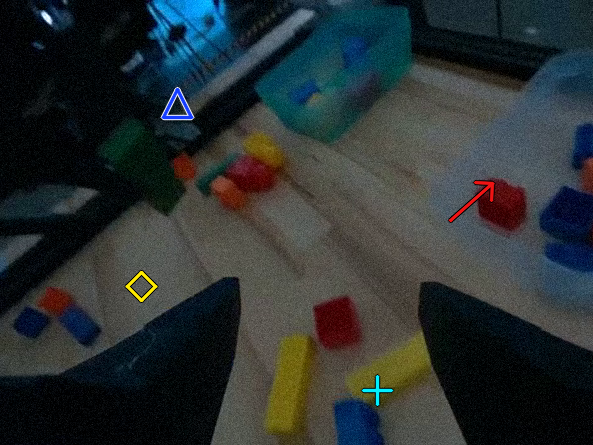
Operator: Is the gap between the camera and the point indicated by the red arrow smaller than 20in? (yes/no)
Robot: Yes.
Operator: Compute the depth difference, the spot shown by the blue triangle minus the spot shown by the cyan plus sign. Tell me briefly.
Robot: It's 19.0in deeper.
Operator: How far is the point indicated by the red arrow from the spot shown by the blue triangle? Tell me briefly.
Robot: 24.4in or so.
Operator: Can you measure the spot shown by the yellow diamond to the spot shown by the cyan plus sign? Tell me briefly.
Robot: That's roughly 12.8in.
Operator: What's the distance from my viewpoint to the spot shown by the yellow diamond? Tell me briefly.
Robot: Close to 19.3in.
